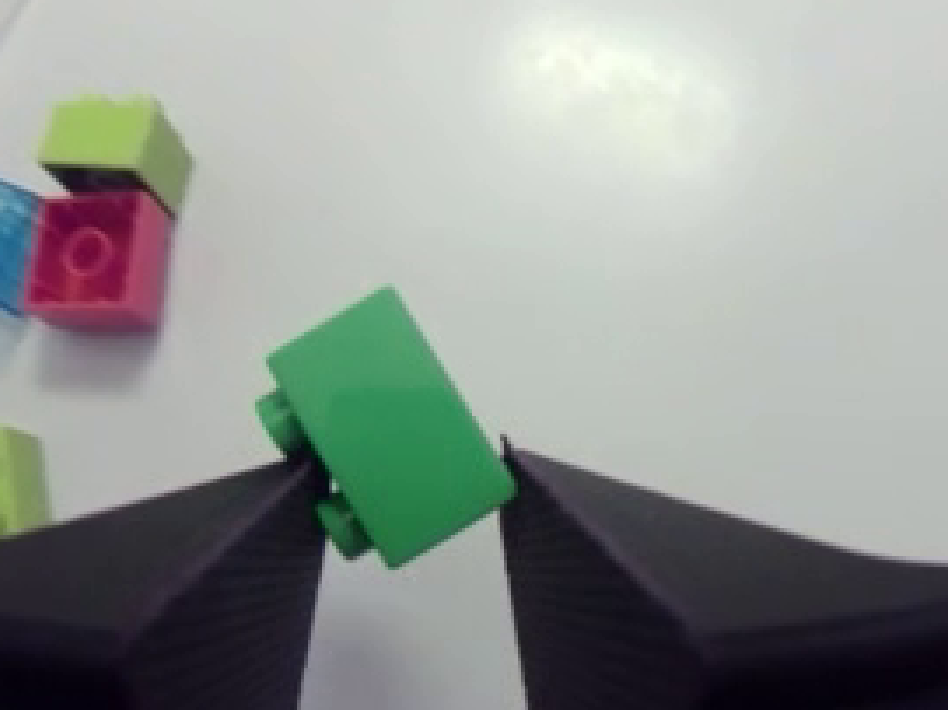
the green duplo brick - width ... 18 millimeters
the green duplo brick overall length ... 30 millimeters
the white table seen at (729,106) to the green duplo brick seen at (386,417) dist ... 166 millimeters
